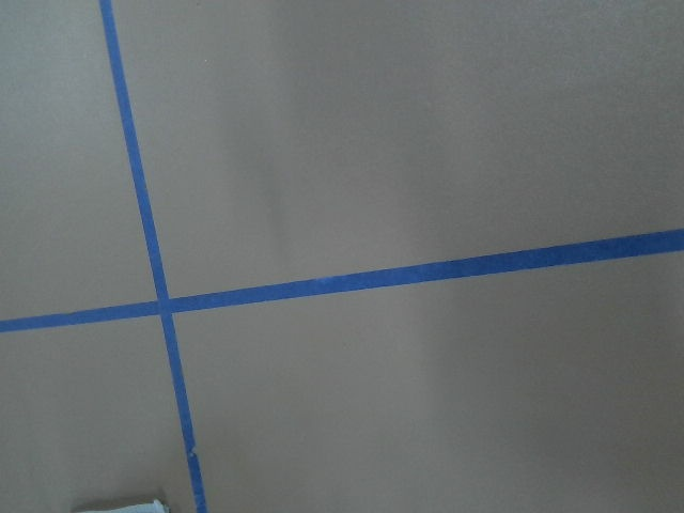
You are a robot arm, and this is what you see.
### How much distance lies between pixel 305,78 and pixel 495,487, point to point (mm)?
I'd say 255 millimeters.

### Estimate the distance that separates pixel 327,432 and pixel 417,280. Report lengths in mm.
Approximately 113 millimeters.

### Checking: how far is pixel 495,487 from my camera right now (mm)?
Approximately 271 millimeters.

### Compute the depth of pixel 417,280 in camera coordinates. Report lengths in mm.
Estimated at 276 millimeters.

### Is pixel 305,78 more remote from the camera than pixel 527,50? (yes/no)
yes

